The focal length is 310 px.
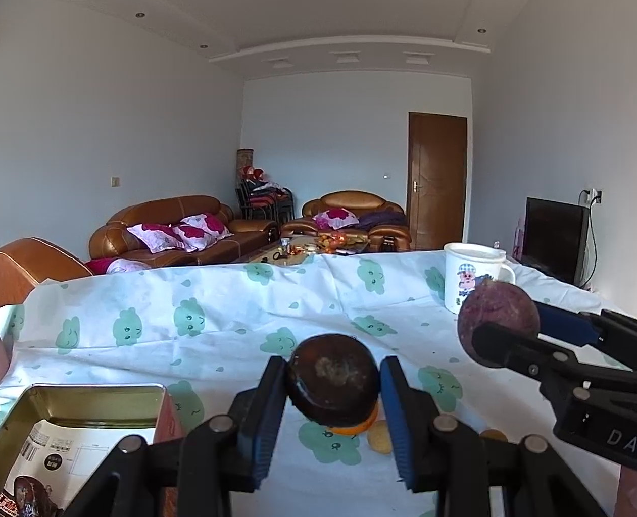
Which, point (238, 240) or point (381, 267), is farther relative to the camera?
point (238, 240)

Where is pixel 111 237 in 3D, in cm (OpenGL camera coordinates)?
(-169.2, 21.1, -212.2)

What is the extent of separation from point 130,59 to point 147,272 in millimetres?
3232

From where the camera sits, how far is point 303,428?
21.5 cm

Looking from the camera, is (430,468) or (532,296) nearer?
(430,468)

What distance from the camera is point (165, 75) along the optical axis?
279.4 centimetres

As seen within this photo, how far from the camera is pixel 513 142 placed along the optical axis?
2.461 m

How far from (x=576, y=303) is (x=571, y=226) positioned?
1346 mm

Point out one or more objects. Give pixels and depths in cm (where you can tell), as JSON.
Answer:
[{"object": "dark brown round fruit", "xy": [334, 378], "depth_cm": 10.3}, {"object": "open metal tin", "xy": [64, 396]}]

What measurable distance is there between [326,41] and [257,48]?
913 millimetres

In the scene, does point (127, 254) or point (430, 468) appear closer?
point (430, 468)

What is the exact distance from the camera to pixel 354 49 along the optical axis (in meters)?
3.317

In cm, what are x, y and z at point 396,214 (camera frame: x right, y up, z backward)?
(96.5, 55.6, -376.1)

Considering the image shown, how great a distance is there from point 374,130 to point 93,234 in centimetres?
377.3

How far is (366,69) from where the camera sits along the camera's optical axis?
396.9cm

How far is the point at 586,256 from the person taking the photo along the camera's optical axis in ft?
3.922

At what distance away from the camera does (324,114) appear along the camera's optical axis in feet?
14.043

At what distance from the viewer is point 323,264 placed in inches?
18.82
